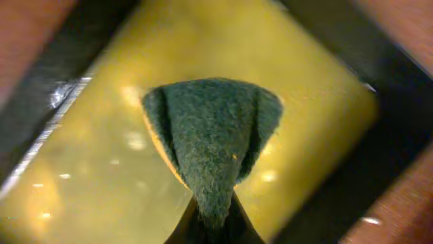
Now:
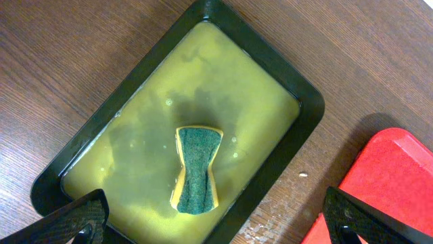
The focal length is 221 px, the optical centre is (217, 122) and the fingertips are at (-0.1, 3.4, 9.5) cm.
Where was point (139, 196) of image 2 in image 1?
out of view
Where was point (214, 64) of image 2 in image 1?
[217, 29]
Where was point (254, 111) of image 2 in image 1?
[289, 121]
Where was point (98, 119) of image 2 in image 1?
out of view
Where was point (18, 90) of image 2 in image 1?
out of view
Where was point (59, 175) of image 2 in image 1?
out of view
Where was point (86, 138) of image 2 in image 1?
out of view
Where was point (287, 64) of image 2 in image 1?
[358, 12]
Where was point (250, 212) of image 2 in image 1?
out of view
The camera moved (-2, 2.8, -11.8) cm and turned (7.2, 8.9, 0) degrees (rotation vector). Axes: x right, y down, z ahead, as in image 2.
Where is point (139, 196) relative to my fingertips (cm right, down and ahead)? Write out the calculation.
Same point in image 1: out of view, so can't triangulate
Estimated depth: about 24.7 cm
Right of the camera: about -8.9 cm
Down from the camera: about 8.3 cm
From the fingertips = (right, down, depth) - fingertips = (-8.9, 8.3, 24.7) - (-0.1, 3.4, 9.5) = (-8.8, 4.9, 15.2) cm
Between the fingers? no
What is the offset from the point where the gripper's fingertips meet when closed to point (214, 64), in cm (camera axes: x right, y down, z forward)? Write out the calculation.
Same point in image 1: (217, 29)
Lens distortion: small
With the camera's turn undone = (217, 29) rotated by (-7.2, -8.9, 0) degrees = (183, 59)
Shift in x = 183 - 214 = -31 px
Pixels from centre = 183 - 217 = -34 px
Depth = (focal length * move right - pixels from centre * move ahead) / shift = (221 * (-2) - (-34) * (-11.8)) / (-31) = (-442 - 401.2) / (-31) = -843.2 / (-31) = 27.2 cm
Right of the camera = (x - centre x) * depth / focal length = (214 - 217) * 27.2 / 221 = -0.4 cm
Down from the camera = (y - centre y) * depth / focal length = (64 - 122) * 27.2 / 221 = -7.1 cm
From the fingertips = (right, down, depth) - fingertips = (-0.4, -7.1, 27.2) - (-0.1, 3.4, 9.5) = (-0.3, -10.5, 17.7) cm
Between the fingers? no
